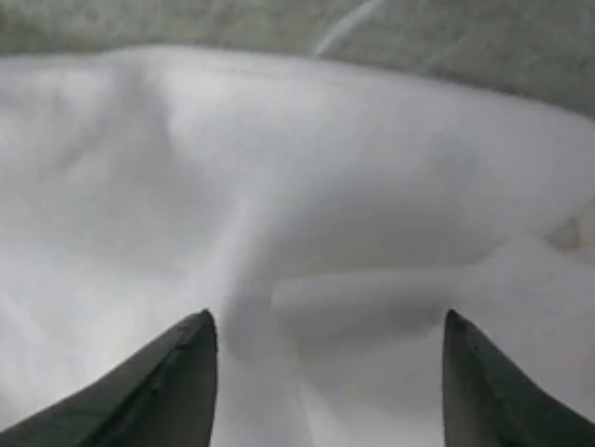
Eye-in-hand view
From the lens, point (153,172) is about 15.7 cm away.
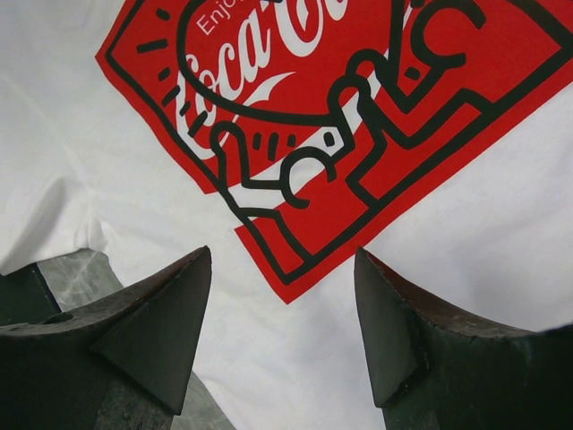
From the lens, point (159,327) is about 9.5 cm away.
